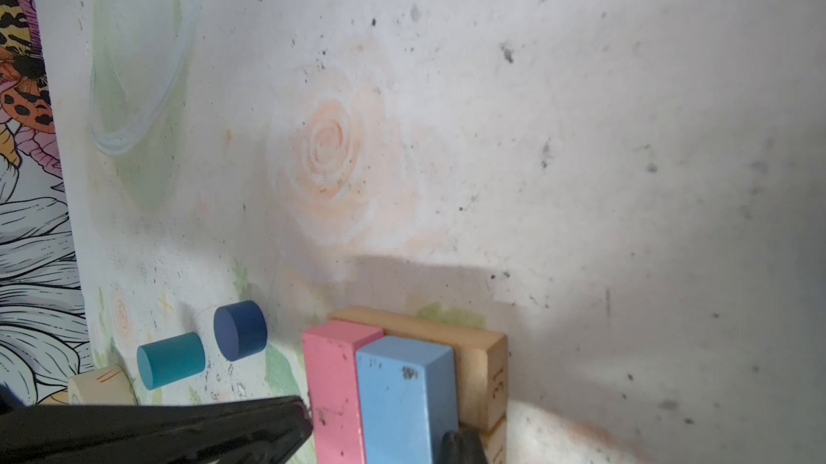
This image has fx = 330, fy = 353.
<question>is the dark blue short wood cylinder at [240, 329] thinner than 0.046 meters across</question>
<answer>yes</answer>
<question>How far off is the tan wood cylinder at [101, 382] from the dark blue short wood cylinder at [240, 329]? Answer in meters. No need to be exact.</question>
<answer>0.34 meters</answer>
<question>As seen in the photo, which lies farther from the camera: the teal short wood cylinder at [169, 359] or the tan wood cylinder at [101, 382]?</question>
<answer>the tan wood cylinder</answer>
